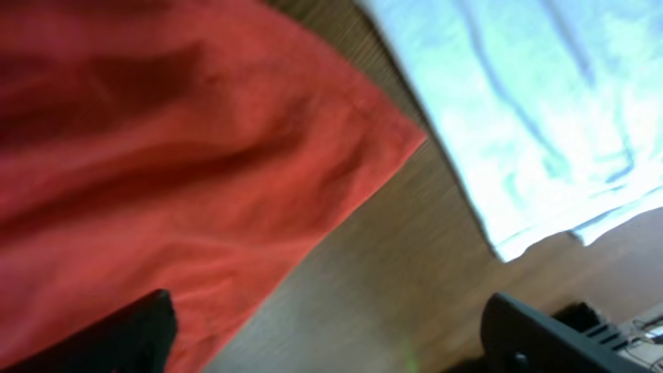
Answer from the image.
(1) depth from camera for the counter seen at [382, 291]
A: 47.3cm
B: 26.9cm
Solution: B: 26.9cm
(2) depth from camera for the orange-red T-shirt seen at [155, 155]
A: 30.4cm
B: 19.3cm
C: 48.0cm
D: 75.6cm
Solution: B: 19.3cm
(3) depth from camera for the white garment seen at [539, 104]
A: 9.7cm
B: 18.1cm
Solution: B: 18.1cm
